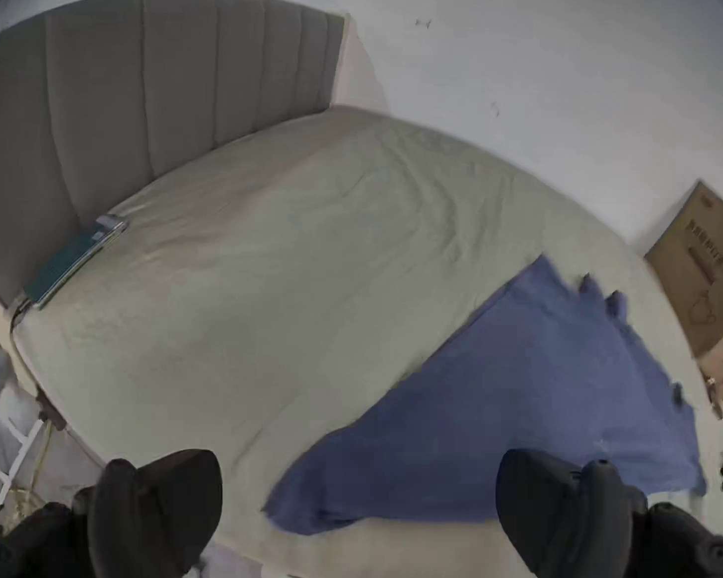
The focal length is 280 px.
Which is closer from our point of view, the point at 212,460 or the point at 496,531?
the point at 212,460

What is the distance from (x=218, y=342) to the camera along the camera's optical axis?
0.22 meters

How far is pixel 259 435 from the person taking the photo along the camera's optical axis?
0.566 ft

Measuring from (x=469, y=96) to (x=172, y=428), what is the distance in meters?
1.16

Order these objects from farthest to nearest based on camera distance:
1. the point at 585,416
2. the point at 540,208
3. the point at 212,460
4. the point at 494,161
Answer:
1. the point at 494,161
2. the point at 540,208
3. the point at 585,416
4. the point at 212,460

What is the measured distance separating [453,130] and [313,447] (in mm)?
1103

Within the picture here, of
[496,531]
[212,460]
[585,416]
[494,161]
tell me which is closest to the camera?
[212,460]

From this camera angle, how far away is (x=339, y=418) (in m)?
0.20

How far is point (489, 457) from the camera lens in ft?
0.64

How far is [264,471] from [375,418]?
9.2cm

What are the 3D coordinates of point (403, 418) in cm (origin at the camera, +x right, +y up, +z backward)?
(3.4, -10.2, -20.5)

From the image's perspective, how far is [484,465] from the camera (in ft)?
0.62

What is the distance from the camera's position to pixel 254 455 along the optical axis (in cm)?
16.2

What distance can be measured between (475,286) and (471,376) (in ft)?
0.44

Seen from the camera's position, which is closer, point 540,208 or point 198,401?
point 198,401

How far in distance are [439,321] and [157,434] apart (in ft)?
0.90

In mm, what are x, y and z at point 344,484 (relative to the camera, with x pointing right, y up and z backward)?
(-12, -133, -162)

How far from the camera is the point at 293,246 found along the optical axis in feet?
1.04

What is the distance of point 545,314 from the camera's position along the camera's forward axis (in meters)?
0.34

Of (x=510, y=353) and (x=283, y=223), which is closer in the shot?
(x=510, y=353)

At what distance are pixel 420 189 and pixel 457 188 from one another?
0.11 meters

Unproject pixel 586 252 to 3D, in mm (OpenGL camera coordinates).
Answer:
(542, 107, -545)

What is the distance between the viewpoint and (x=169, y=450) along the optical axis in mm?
146
